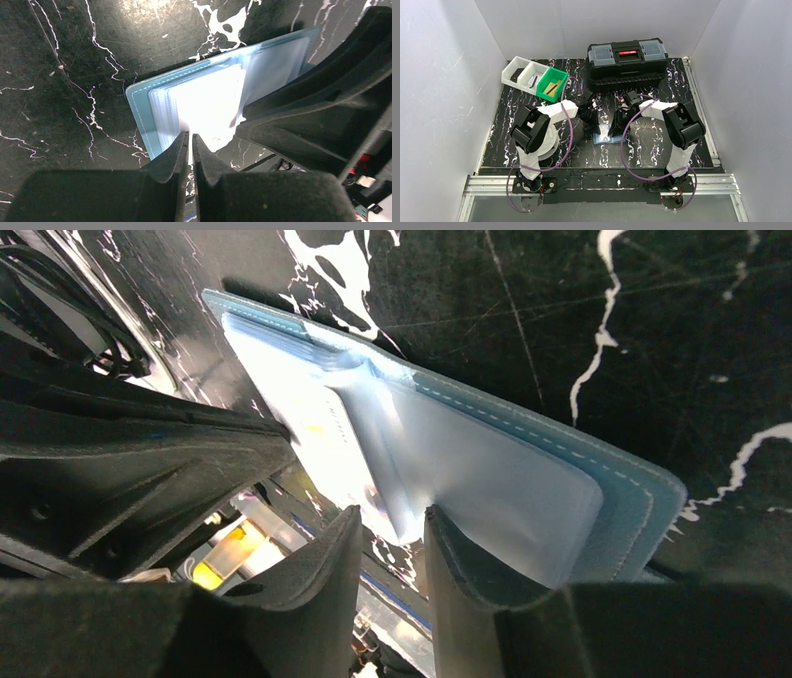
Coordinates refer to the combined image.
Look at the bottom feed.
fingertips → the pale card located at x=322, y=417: 44 millimetres
